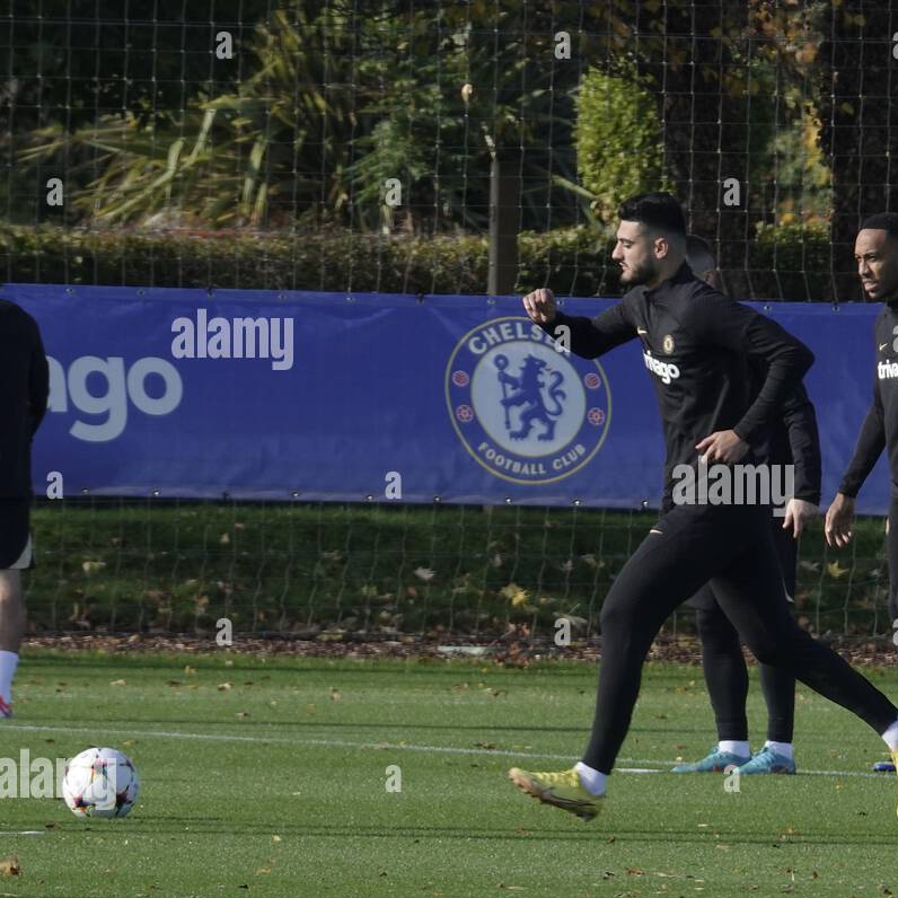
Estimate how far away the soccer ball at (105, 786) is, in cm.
1687.5
